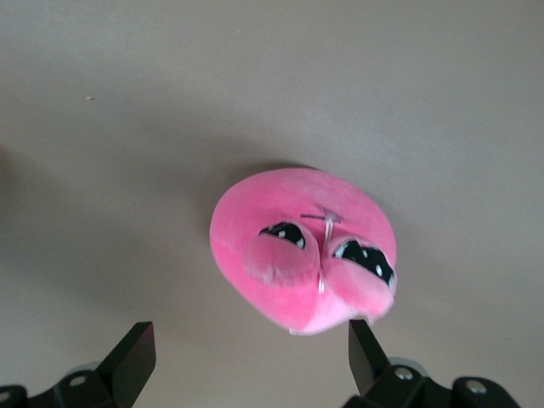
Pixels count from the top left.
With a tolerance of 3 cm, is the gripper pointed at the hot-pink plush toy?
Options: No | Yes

No

